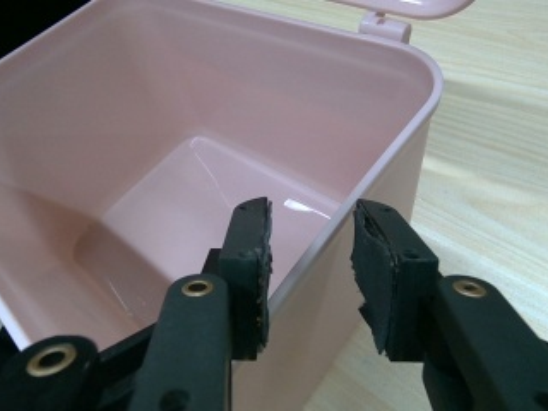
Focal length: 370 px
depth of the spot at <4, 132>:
9 inches.
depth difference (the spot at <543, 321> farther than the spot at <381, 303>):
5 inches.
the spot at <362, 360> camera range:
8 inches.
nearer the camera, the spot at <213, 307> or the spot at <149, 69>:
The spot at <213, 307>.
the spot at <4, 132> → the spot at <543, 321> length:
12 inches.
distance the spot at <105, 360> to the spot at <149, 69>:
10 inches.
